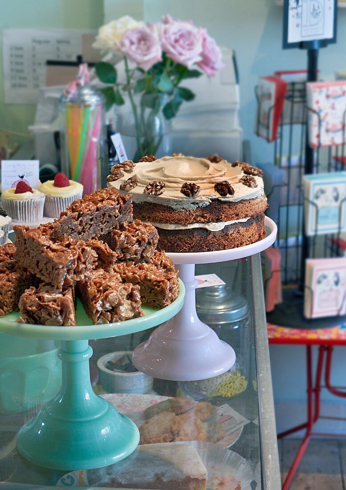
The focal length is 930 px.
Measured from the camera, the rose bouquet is 1.9 m away.
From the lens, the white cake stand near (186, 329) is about 1.4 m away.
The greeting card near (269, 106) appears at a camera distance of 2.0 m.
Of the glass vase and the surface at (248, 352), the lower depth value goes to the surface at (248, 352).
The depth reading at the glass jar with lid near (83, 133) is 1.8 m.
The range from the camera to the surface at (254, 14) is 2.1 m.
